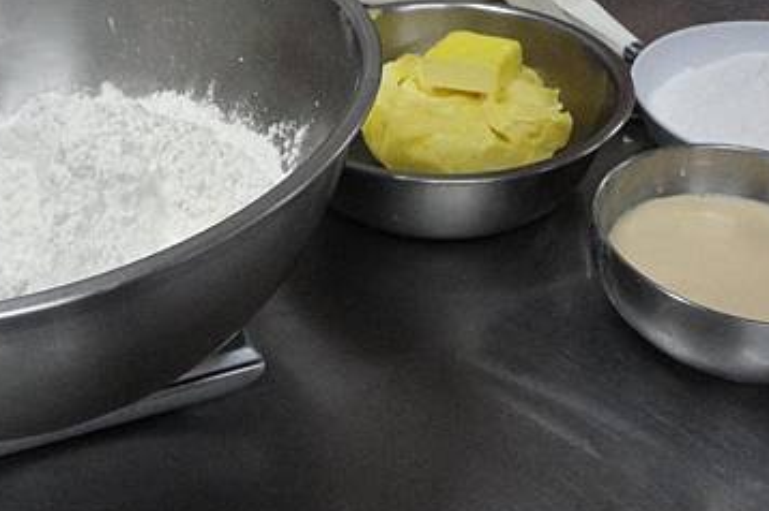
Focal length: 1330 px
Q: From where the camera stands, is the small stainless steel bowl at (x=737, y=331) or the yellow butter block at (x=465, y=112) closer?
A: small stainless steel bowl
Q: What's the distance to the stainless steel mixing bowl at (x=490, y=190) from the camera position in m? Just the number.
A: 0.740
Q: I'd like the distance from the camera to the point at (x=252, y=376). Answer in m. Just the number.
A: 0.684
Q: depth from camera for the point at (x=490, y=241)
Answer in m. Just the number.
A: 0.784
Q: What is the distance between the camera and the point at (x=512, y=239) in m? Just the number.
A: 0.786
